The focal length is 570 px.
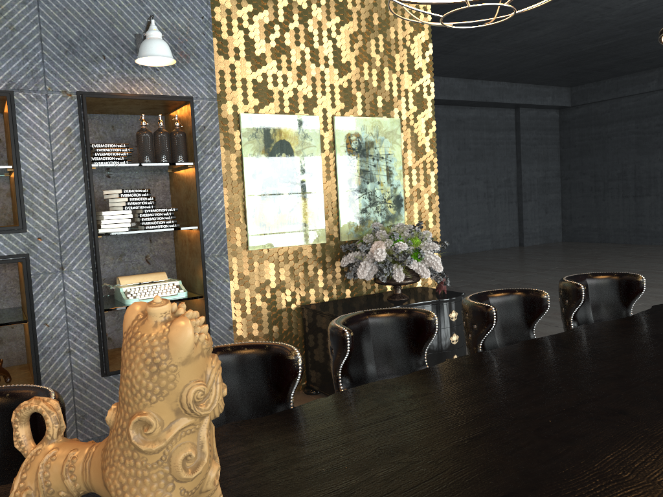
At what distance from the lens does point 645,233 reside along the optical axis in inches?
578

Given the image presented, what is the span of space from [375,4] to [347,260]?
232 cm

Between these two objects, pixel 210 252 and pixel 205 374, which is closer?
pixel 205 374

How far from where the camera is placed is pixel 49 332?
142 inches

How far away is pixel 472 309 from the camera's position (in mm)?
2592

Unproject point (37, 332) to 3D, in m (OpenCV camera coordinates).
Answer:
(-1.82, 0.56, 3.57)

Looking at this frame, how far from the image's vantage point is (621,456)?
142cm

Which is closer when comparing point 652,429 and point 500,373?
point 652,429

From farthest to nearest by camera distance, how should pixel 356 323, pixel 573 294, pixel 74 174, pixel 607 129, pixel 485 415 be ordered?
pixel 607 129
pixel 74 174
pixel 573 294
pixel 356 323
pixel 485 415

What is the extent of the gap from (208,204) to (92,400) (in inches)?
59.6

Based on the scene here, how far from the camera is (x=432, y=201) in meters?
5.54

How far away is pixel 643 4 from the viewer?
350 inches

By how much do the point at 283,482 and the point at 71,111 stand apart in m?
3.05

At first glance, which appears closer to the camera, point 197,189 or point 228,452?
point 228,452

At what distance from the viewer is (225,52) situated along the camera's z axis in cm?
441

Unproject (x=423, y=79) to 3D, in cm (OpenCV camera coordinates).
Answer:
(87, -155, 543)

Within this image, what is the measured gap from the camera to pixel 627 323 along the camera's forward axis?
2.76 meters

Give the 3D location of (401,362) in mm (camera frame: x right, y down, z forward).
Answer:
(307, 522, 2510)

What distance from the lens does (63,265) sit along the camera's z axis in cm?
363

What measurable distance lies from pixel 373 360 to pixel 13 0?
3.02 metres

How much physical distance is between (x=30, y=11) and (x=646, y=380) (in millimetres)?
3777

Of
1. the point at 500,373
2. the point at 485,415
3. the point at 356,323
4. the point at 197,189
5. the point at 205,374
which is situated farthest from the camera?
the point at 197,189

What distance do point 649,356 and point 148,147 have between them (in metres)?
3.16
